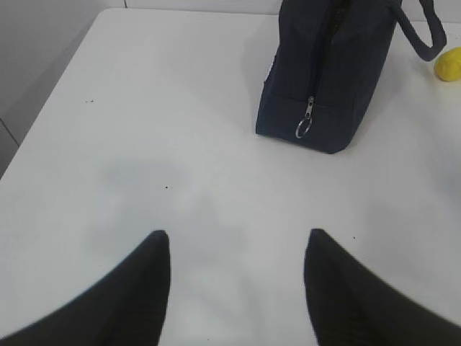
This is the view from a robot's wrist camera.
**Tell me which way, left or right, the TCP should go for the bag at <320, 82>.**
Right, judging by the image.

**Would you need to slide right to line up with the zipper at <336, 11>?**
yep

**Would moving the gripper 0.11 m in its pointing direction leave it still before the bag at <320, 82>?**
yep

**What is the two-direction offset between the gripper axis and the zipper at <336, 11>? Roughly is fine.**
The gripper should go 9 cm right and 9 cm up.

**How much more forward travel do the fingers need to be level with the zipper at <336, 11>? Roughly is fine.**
About 25 cm.

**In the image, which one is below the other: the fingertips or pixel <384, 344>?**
In the image, pixel <384, 344> is below the fingertips.

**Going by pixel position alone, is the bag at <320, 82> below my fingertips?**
Nope.

